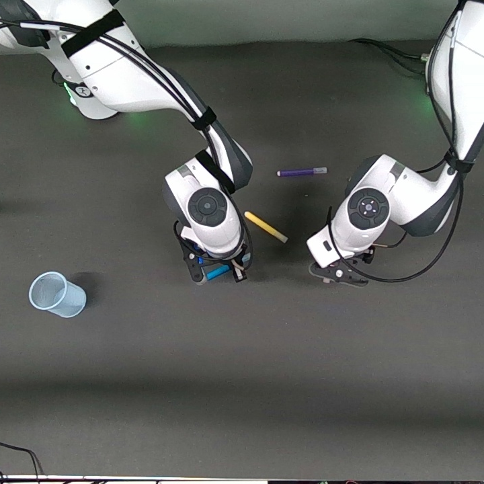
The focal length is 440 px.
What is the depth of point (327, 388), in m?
0.987
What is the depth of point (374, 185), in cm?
72.3
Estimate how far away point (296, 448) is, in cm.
94.6
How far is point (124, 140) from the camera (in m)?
1.237
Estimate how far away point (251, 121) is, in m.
1.235
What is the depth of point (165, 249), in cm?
112.0
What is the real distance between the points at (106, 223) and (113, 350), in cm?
33.2
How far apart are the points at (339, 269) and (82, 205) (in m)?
0.723
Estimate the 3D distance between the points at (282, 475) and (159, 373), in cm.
35.1
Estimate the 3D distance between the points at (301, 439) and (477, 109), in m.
0.735
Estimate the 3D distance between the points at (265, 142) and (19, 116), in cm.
73.3
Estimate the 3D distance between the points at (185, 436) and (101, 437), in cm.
18.6
